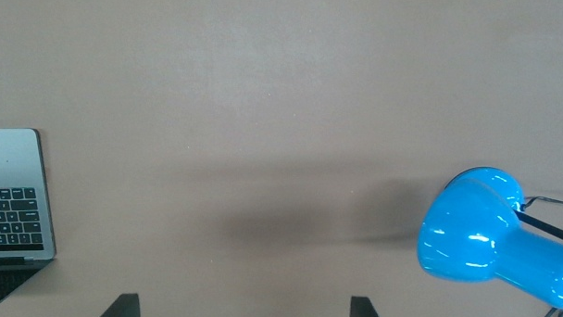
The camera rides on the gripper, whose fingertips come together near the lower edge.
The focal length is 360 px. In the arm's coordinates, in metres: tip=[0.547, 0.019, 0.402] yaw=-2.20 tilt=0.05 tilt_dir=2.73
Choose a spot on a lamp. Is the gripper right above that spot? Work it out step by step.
Lamp: pixel (472, 236)
Where the gripper would land: (260, 168)
Gap right in the picture ~ 0.206 m
Gap up in the picture ~ -0.032 m
Picture right, in the arm's axes = (cos(yaw), sin(yaw)) = (cos(-2.20), sin(-2.20)) = (-0.589, -0.808)
Picture up, in the arm's axes = (-sin(yaw), cos(yaw)) = (0.808, -0.589)
Move = gap right * picture right + gap up * picture up = 0.206 * (-0.589, -0.808) + (-0.032) * (0.808, -0.589) = (-0.147, -0.148) m
Target = tip + move = (0.547, 0.019) + (-0.147, -0.148) = (0.400, -0.129) m
Distance to move = sqrt((-0.147)**2 + (-0.148)**2) = 0.209 m
Lined up (within 0.02 m)? 0.209 >= 0.02, so no
